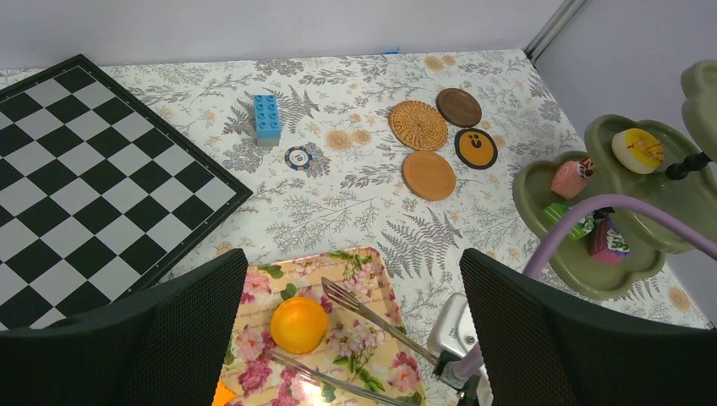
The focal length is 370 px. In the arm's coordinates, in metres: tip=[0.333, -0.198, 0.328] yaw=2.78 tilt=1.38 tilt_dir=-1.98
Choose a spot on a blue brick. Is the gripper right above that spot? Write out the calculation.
Blue brick: at (267, 128)
Where the gripper would land: (289, 348)
Error right in the image: about -0.057 m
Error up in the image: about 0.281 m
Image right, in the arm's axes = (cos(yaw), sin(yaw)) = (cos(2.78), sin(2.78)) = (-0.935, 0.354)
Image up, in the arm's axes = (-sin(yaw), cos(yaw)) = (-0.354, -0.935)
Move = error right * image right + error up * image up = -0.057 * (-0.935, 0.354) + 0.281 * (-0.354, -0.935) = (-0.046, -0.283) m
New position = tip + move = (0.333, -0.198) + (-0.046, -0.283) = (0.287, -0.481) m
Length of the move = sqrt((-0.046)^2 + (-0.283)^2) = 0.287 m
Lined up (within 0.02 m)? 0.287 >= 0.02, so no
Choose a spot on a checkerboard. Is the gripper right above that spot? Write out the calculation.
Checkerboard: at (115, 194)
Where the gripper would land: (289, 348)
Error right in the image: about -0.218 m
Error up in the image: about 0.163 m
Image right, in the arm's axes = (cos(yaw), sin(yaw)) = (cos(2.78), sin(2.78)) = (-0.935, 0.354)
Image up, in the arm's axes = (-sin(yaw), cos(yaw)) = (-0.354, -0.935)
Move = error right * image right + error up * image up = -0.218 * (-0.935, 0.354) + 0.163 * (-0.354, -0.935) = (0.146, -0.230) m
New position = tip + move = (0.333, -0.198) + (0.146, -0.230) = (0.479, -0.428) m
Length of the move = sqrt(0.146^2 + (-0.230)^2) = 0.272 m
Lined up (within 0.02 m)? 0.272 >= 0.02, so no
